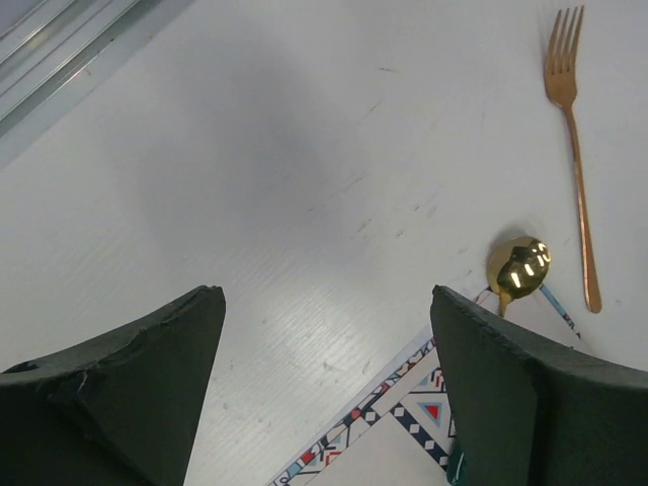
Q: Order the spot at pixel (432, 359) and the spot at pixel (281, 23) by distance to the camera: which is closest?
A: the spot at pixel (281, 23)
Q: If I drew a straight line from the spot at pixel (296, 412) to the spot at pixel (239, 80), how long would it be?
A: approx. 8.6 inches
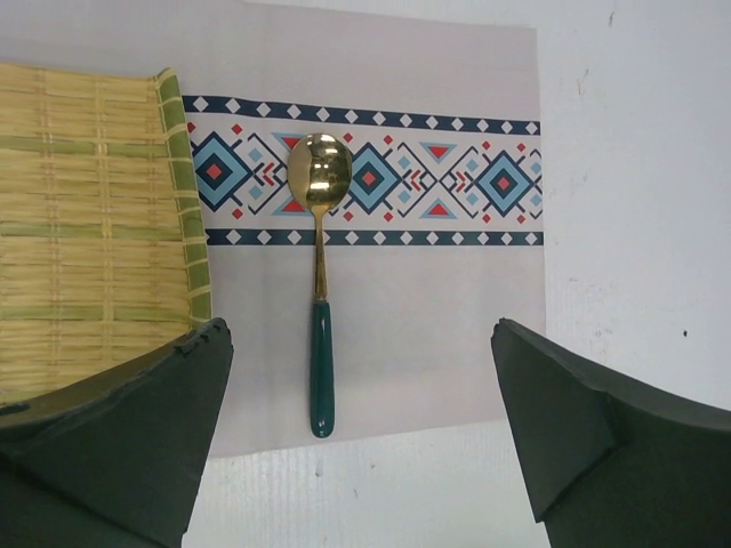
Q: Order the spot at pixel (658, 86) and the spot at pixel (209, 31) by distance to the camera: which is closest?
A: the spot at pixel (209, 31)
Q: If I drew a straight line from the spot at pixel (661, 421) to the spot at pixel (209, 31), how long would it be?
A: approx. 11.5 inches
